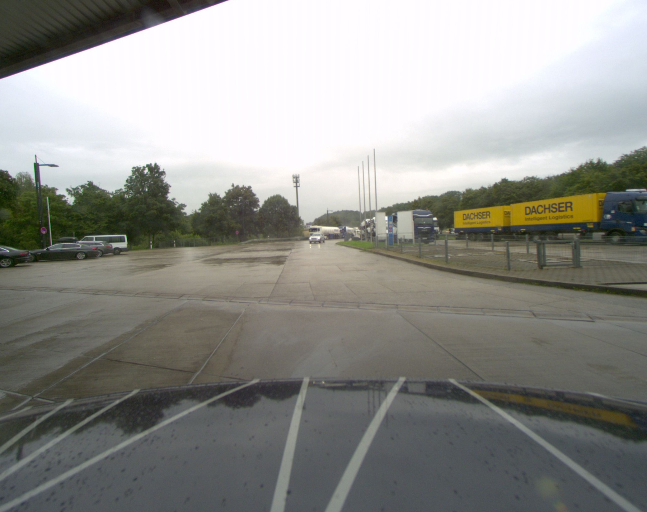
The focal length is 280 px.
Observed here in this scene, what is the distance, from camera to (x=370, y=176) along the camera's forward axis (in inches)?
1242

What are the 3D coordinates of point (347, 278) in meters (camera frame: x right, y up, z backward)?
(0.80, -0.78, -10.22)

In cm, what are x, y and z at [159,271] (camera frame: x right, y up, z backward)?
(-794, -76, -1327)

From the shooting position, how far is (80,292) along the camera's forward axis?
27.8 feet

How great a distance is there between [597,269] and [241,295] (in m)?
11.0

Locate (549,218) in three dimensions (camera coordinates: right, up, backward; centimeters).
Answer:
(2009, 342, -2651)

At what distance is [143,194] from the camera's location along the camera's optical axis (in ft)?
127

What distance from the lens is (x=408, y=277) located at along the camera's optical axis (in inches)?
403

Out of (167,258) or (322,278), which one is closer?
(322,278)

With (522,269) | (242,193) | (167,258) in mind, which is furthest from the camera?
(242,193)

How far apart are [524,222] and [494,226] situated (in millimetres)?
3602

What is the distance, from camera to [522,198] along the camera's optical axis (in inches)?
1901

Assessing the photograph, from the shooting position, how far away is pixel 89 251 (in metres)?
21.7

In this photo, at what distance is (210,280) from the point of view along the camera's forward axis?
402 inches

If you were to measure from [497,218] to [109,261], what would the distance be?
37.1 m

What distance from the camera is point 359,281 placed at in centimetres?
951

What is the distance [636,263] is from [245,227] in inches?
2187

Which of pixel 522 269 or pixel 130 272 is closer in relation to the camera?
pixel 522 269

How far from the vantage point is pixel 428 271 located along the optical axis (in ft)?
38.1

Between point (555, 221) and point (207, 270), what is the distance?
29.0m

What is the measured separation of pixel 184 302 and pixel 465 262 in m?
10.9

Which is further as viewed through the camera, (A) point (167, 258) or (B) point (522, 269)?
(A) point (167, 258)

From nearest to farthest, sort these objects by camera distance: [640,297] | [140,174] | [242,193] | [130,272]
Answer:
1. [640,297]
2. [130,272]
3. [140,174]
4. [242,193]
